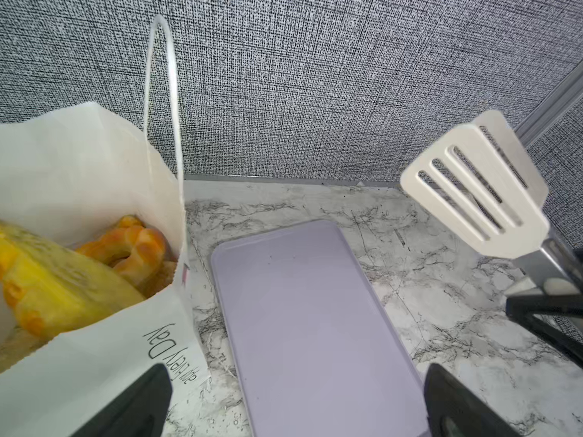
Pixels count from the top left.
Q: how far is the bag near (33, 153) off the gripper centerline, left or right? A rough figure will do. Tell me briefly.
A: My estimate is 23 cm to the left.
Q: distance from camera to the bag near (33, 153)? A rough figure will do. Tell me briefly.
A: Depth: 23 cm.
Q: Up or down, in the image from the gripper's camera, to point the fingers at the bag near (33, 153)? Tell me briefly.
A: The gripper should go up.
